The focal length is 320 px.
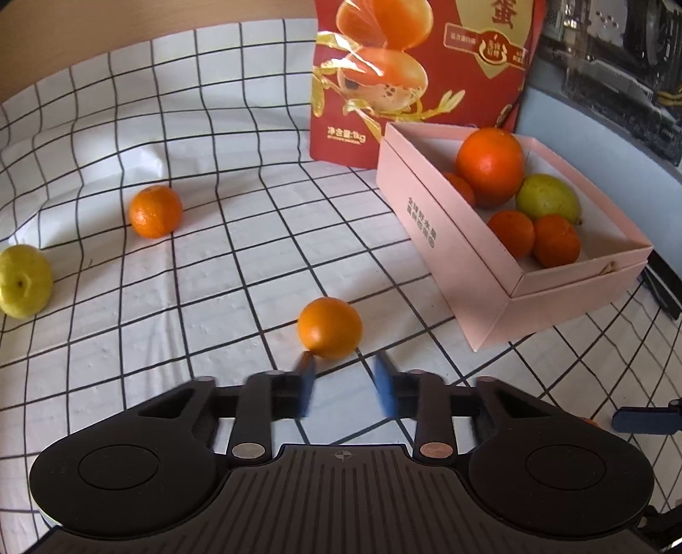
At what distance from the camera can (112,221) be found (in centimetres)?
22.6

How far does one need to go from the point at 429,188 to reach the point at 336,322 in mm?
115

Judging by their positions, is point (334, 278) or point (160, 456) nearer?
point (160, 456)

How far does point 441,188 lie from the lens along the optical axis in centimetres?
19.3

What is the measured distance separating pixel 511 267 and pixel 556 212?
154 mm

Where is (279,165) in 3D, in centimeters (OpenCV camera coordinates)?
(-6.4, -12.1, 31.3)

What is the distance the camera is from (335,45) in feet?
0.788

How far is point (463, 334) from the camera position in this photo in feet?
0.625

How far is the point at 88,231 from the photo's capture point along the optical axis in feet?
0.700

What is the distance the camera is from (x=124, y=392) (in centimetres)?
14.6

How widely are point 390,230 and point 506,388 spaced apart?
0.187 meters

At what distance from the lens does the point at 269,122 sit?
298 millimetres

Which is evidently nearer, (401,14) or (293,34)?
(401,14)

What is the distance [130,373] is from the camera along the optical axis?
15.5 centimetres

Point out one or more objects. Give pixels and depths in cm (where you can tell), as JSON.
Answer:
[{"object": "small orange", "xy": [330, 328], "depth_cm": 15.8}, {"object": "pink box", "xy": [447, 221], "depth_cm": 19.1}, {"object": "red fruit bag", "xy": [405, 63], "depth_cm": 24.0}, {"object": "yellow fruit", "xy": [24, 281]}, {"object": "loose mandarin", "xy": [154, 210], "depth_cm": 21.4}]

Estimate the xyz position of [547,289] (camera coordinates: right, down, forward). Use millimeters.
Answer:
(114, 4, 150)

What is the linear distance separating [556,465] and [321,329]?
0.405 feet

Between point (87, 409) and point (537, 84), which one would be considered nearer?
point (87, 409)
